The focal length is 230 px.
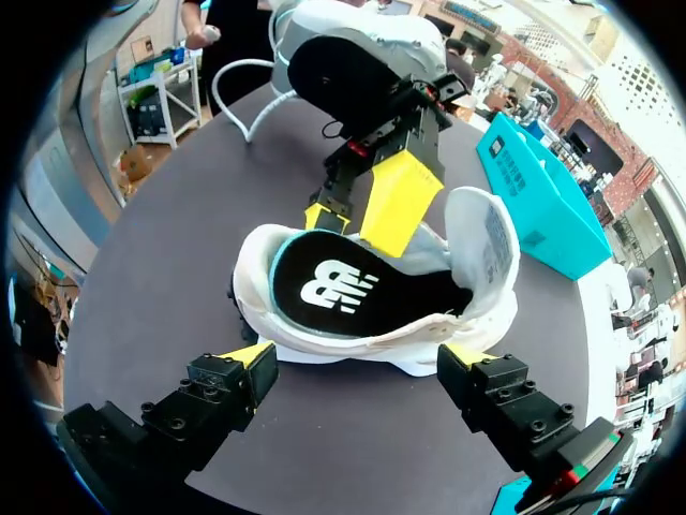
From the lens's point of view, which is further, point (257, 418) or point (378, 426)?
point (378, 426)

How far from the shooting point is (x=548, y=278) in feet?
1.132

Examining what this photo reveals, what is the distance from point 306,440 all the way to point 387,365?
0.361 ft

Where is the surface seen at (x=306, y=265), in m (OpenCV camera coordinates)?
(-0.030, 0.001, 0.125)

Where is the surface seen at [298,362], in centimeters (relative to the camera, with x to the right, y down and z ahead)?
(-5.4, 8.8, 18.4)

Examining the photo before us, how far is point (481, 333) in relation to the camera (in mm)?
178

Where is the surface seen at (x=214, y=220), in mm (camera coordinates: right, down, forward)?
(-178, -53, 235)

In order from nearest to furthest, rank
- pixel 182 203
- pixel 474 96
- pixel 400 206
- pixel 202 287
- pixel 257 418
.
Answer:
pixel 400 206
pixel 257 418
pixel 202 287
pixel 182 203
pixel 474 96

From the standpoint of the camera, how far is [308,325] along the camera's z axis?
0.413ft

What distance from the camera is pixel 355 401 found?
183mm

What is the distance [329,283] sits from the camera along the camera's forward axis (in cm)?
13.5

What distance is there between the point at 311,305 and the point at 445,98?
145 mm

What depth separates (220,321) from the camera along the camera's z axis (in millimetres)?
186

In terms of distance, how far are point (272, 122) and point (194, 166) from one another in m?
0.180

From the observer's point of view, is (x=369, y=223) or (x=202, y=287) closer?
(x=369, y=223)

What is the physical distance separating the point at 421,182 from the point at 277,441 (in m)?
0.230

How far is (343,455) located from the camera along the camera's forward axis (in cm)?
15.3

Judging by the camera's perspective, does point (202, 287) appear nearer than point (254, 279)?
No

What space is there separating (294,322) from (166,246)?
0.725ft

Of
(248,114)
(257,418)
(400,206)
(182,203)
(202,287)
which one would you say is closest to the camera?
(400,206)

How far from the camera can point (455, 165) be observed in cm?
42.9

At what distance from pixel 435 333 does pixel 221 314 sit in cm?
19.3

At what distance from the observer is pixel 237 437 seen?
13.7cm
